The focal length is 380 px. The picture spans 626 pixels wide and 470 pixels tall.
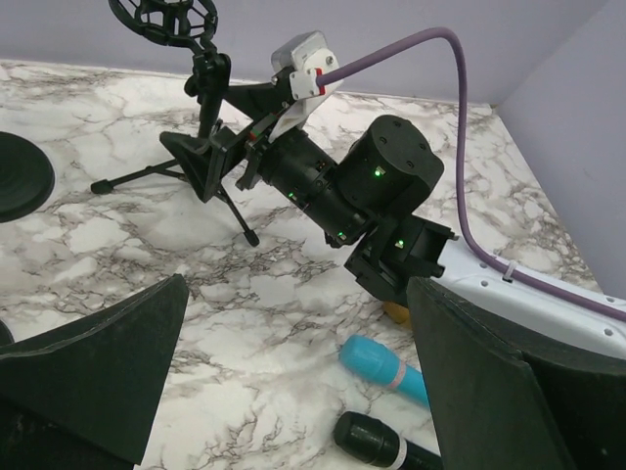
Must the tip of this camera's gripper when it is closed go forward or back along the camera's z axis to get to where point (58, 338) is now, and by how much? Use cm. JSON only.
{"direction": "back", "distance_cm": 6.2}

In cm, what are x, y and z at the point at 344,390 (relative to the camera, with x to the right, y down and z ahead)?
(3.4, 17.6, 44.7)

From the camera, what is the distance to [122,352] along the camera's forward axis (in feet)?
0.326

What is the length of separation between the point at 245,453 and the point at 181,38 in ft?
1.305

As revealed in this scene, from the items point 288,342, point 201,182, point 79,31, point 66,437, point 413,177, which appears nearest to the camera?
point 66,437

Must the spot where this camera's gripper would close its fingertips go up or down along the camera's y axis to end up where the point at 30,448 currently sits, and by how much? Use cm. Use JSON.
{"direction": "down", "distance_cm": 1.9}

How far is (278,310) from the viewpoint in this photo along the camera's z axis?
460mm

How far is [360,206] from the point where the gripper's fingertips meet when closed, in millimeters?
185

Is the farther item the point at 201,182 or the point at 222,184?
the point at 222,184

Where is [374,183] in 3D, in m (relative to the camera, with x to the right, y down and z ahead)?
(0.046, -0.044, 0.299)

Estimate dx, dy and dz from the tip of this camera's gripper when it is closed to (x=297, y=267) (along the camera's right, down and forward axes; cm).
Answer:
(-1.7, 1.8, 34.8)

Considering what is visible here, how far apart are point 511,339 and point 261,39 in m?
0.595

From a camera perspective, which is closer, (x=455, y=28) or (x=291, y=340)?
(x=291, y=340)

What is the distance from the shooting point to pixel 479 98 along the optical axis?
88.1cm

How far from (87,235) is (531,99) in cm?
91.3

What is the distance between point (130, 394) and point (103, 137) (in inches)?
18.13

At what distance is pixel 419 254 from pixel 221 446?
0.873 feet

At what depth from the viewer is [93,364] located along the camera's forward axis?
0.282 feet

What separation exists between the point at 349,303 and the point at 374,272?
176 millimetres

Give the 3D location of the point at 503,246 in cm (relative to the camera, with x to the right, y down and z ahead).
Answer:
(33.4, 1.2, 67.9)

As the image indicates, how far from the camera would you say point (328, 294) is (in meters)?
0.497

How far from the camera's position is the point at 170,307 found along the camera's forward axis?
0.437 ft

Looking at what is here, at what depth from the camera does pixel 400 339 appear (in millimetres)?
508

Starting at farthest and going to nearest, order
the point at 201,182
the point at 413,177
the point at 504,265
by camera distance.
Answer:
the point at 201,182 → the point at 504,265 → the point at 413,177

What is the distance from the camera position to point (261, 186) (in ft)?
1.751

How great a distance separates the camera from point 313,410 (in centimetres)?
42.3

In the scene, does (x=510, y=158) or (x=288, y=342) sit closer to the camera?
(x=288, y=342)
